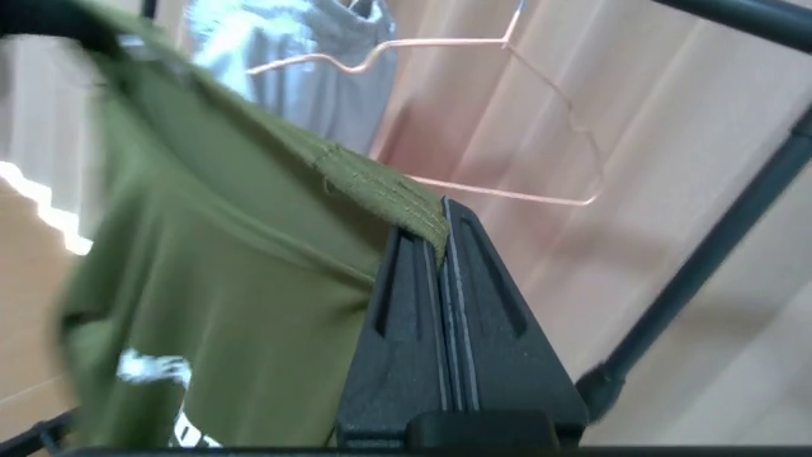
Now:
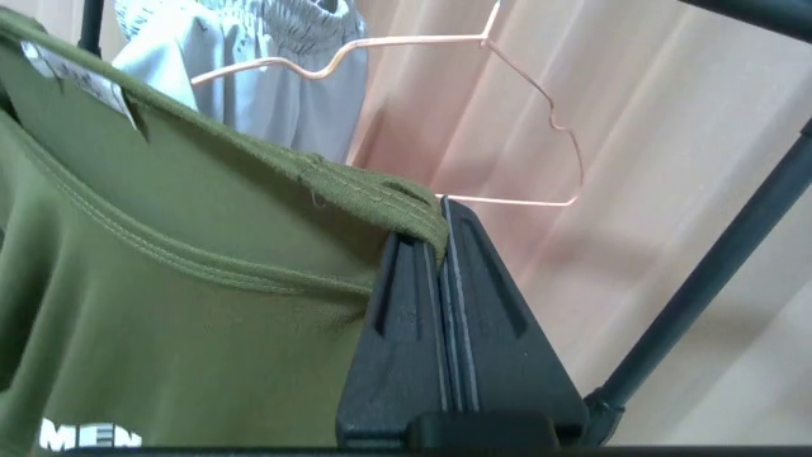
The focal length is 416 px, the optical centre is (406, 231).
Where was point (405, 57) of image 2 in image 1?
[431, 58]
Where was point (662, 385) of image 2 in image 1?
[669, 373]
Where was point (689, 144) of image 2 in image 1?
[699, 143]
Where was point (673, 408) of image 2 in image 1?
[679, 395]
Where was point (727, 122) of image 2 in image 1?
[736, 123]
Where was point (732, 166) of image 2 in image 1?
[740, 165]
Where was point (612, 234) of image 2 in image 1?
[623, 228]
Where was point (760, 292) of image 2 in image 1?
[766, 286]
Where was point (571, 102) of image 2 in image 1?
[587, 102]
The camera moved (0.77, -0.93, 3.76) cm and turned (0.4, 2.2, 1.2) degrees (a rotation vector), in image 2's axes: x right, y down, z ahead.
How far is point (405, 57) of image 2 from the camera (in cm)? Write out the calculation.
In image 1: (431, 58)
Lens distortion: small
With the camera's turn undone = (431, 58) rotated by (-0.4, -2.2, -1.2) degrees = (411, 61)
Shift in x = 411 - 405 = 6 px, too small to triangulate
Depth: about 51.3 cm
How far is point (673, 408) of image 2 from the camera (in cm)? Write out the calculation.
In image 1: (679, 395)
Lens distortion: small
With the camera's turn undone = (679, 395) rotated by (-0.4, -2.2, -1.2) degrees = (661, 389)
Shift in y = 389 - 408 = -19 px
Pixels from centre = 389 - 231 = 158 px
Depth = (focal length * move down - pixels from centre * move ahead) / shift = (416 * (-0.93) - 158 * 3.76) / (-19) = (-386.88 - 594.08) / (-19) = -980.96 / (-19) = 51.6 cm
